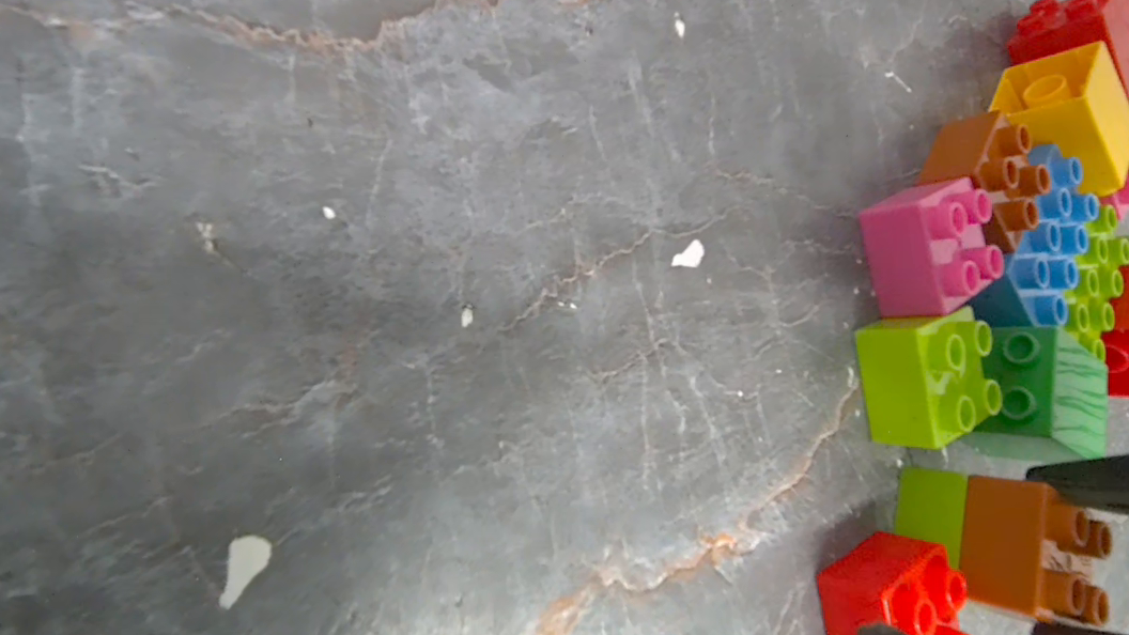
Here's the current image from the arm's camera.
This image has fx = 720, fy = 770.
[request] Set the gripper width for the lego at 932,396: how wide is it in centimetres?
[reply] Best guess: 3.3 cm.
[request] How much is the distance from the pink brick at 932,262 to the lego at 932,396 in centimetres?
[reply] Estimated: 3.5 cm.
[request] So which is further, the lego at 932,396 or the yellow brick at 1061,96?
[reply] That would be the yellow brick.
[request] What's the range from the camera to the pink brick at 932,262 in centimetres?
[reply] The depth is 20.4 cm.
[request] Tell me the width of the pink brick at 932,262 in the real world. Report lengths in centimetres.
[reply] 3.6 cm or so.
